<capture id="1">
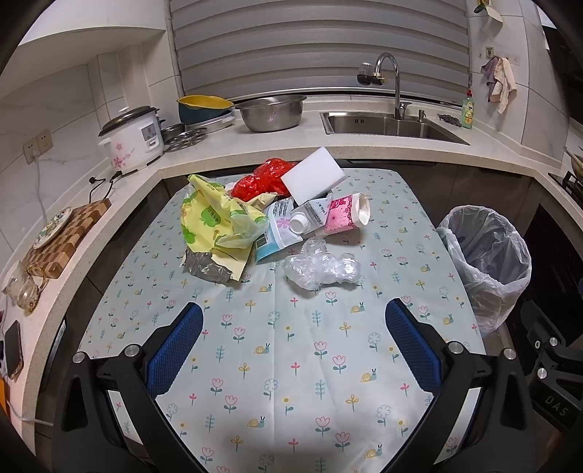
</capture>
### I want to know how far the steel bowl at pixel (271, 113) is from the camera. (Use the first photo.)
27.1 inches.

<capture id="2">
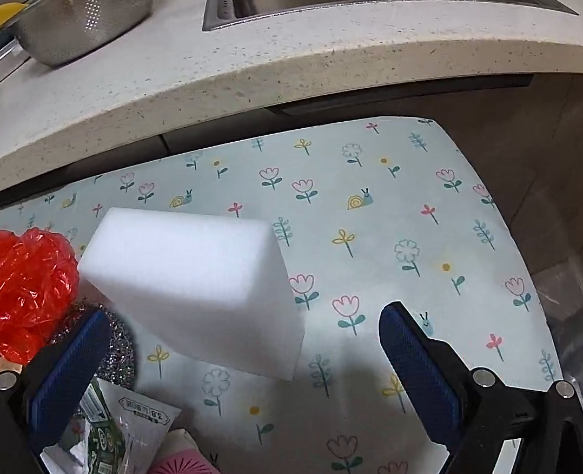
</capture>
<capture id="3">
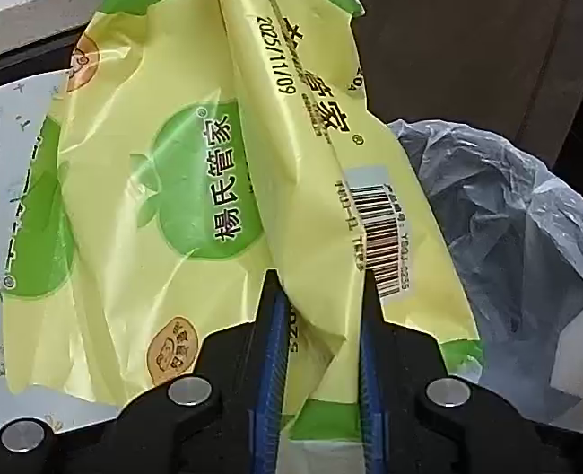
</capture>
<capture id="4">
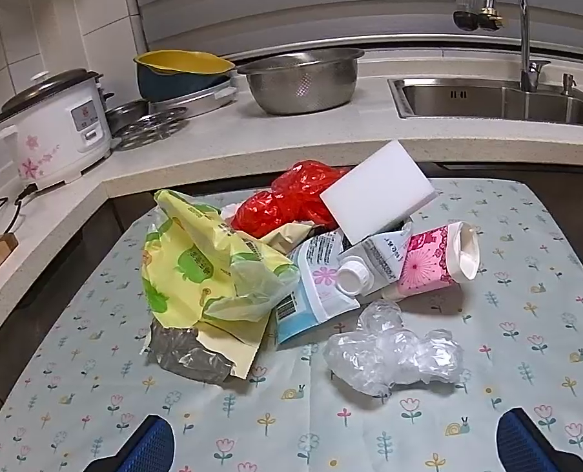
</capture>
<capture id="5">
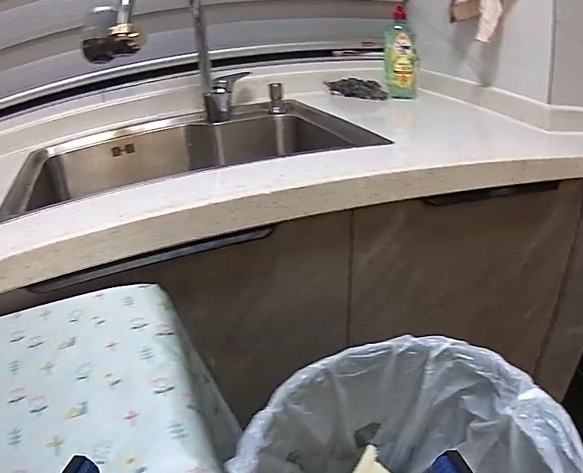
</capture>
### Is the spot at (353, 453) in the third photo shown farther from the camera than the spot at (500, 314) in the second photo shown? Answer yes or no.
No.

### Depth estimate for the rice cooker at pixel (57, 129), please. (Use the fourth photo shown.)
27.3 inches.

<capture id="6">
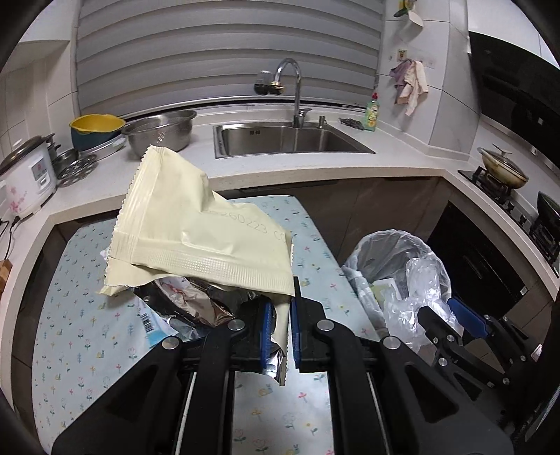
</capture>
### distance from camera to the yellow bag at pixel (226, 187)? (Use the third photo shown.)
5.1 inches.

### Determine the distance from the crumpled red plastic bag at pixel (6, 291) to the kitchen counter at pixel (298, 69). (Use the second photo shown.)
9.8 inches.

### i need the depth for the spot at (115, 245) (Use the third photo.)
5.4 inches.

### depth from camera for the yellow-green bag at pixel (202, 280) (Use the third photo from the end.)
14.3 inches.

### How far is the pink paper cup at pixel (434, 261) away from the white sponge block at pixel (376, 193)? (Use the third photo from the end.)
3.6 inches.

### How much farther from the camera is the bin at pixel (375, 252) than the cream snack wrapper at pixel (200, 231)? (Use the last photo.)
16.1 inches.

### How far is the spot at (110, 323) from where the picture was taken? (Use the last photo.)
10.0 inches.

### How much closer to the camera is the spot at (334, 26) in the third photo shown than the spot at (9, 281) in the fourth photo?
12.3 inches.

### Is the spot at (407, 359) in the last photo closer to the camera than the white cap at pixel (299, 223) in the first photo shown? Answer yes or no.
Yes.

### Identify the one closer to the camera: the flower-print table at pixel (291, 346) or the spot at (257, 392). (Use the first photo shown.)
The spot at (257, 392).

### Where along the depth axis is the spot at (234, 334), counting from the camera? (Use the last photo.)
2.7 inches.

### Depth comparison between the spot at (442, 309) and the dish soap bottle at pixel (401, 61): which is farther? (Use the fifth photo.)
The dish soap bottle at pixel (401, 61).

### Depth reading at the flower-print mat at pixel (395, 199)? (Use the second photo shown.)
8.8 inches.

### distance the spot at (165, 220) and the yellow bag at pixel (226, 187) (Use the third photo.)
0.7 inches.

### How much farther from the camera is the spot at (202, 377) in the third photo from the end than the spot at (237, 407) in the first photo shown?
5.6 inches.

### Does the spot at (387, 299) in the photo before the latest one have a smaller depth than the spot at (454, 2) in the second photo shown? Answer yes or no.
No.

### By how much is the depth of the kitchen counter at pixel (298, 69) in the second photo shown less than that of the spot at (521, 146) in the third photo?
32.6 inches.

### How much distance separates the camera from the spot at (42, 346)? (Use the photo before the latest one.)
15.8 inches.

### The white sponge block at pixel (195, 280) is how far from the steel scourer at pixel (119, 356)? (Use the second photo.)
4.6 inches.

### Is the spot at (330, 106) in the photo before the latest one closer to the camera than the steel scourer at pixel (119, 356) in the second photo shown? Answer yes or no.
No.

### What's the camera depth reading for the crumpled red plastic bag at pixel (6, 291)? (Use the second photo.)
4.8 inches.

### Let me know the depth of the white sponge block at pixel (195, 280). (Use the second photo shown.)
3.7 inches.

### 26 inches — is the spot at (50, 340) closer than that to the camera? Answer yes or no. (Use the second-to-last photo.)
Yes.

